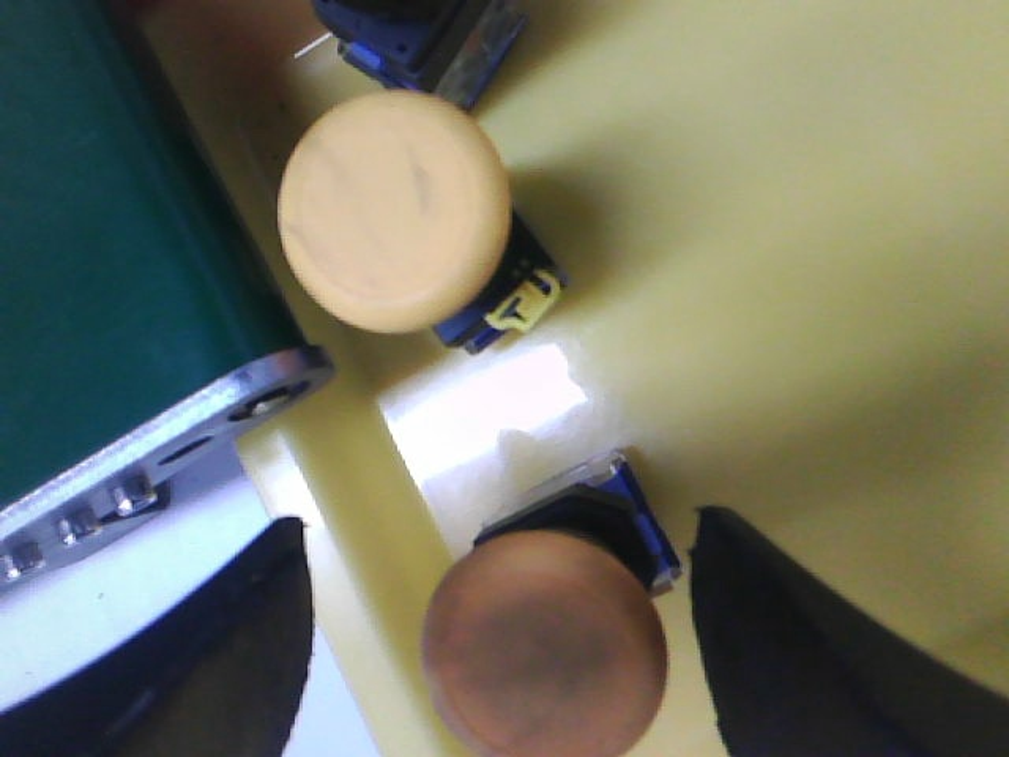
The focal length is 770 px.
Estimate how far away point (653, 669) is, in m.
0.102
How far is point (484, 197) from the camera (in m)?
0.120
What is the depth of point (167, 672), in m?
0.074
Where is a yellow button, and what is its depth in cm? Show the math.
Location: (394, 208)
Edge pixels: (378, 94), (410, 330)
Span in pixels = √((410 - 378)² + (330 - 94)²) = 238 px
Real span ≈ 3.8 cm
Depth = focal length × real span / span in pixels = 770 × 3.8 / 238 = 12.3 cm
